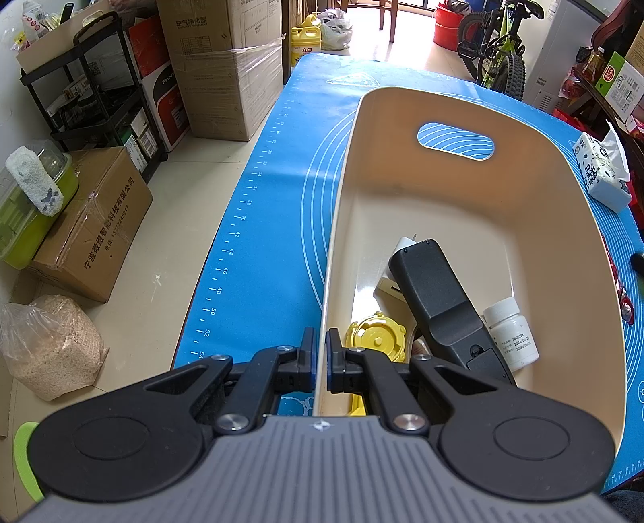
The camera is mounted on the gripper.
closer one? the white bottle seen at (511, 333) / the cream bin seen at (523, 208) white bottle
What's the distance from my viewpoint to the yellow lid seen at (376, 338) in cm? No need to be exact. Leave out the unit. 21
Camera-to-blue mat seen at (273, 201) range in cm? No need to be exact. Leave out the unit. 30
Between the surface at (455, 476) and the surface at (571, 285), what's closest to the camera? surface at (455, 476)
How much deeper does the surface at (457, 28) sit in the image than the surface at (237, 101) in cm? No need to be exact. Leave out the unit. 59
